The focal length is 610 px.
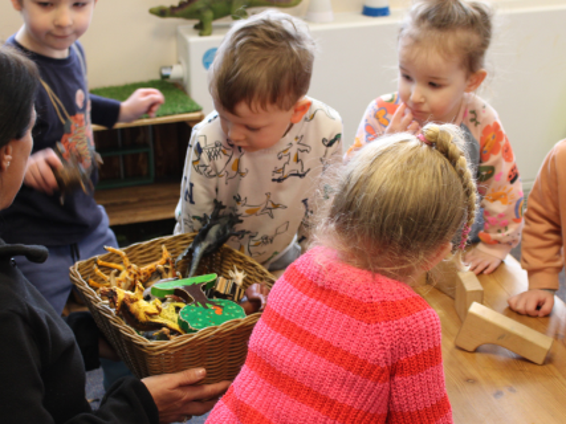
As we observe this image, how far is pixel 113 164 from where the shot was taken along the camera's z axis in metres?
2.68

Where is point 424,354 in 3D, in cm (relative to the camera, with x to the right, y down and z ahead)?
(18, 18, 76)

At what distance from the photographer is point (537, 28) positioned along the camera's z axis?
2.75 meters

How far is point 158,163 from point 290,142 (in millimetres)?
1497

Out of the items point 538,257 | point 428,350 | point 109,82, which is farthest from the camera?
point 109,82

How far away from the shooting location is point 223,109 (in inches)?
47.6

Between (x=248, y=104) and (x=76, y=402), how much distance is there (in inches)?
24.1

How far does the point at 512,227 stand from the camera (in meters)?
1.39

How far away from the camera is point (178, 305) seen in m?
1.10

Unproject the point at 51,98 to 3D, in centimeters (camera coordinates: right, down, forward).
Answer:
(-55, -27, 146)

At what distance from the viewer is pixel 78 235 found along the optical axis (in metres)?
1.57

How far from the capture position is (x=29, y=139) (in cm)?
89

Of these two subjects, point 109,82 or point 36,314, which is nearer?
point 36,314

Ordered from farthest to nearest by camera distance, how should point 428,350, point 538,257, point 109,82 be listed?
point 109,82
point 538,257
point 428,350

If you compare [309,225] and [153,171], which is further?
[153,171]

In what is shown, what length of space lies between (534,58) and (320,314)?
2467 millimetres

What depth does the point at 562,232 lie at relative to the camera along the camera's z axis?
4.26 ft

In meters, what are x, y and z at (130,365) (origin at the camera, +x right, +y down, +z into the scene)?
(-0.28, 0.28, 1.10)

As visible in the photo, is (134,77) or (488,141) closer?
(488,141)

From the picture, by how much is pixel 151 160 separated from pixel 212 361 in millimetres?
1744

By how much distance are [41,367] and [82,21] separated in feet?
3.08

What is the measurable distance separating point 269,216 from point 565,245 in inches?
25.7

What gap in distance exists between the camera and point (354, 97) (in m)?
2.67
